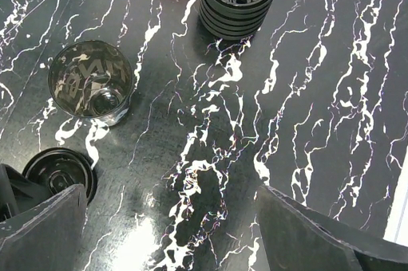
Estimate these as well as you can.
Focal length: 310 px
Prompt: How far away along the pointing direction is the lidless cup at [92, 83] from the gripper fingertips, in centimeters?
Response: 26.0 cm

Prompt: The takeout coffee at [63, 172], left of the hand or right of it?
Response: left

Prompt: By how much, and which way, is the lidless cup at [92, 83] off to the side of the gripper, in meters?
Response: left by 0.107 m

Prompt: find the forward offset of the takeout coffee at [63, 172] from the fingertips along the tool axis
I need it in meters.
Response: 0.155 m

